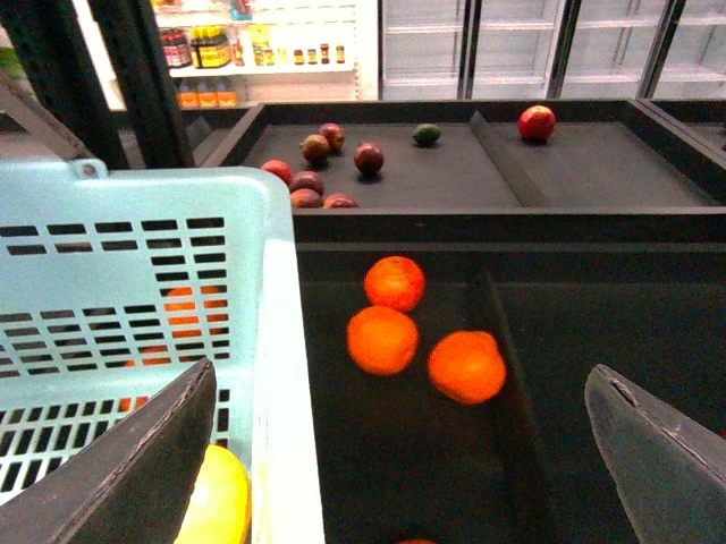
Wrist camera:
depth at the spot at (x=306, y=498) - 147 millimeters
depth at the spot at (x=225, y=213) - 306 millimeters
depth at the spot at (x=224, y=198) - 301 millimeters
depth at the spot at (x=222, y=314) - 363 millimeters
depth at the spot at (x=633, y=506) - 85 millimeters
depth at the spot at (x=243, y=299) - 345 millimeters
